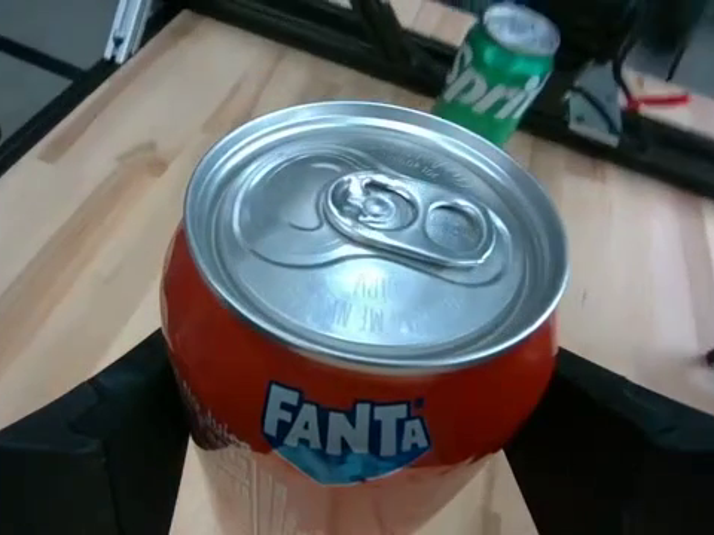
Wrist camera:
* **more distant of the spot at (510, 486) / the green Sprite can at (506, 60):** The green Sprite can at (506, 60)
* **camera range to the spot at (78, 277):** 11.5in
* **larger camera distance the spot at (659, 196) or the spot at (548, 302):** The spot at (659, 196)
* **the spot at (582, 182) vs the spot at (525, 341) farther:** The spot at (582, 182)
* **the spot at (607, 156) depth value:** 19.0in
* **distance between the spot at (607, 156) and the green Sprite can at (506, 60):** 8.0in
